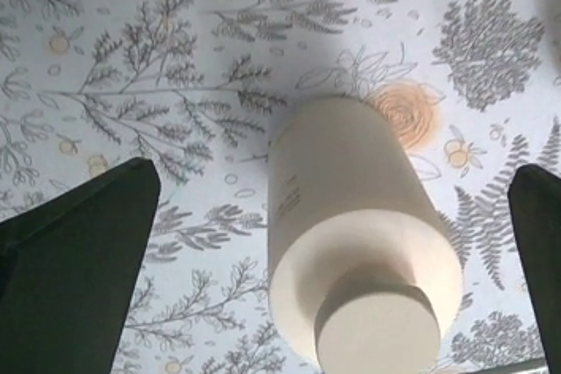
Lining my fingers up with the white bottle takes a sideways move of 0.011 m to the right.
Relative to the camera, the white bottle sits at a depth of 0.205 m.
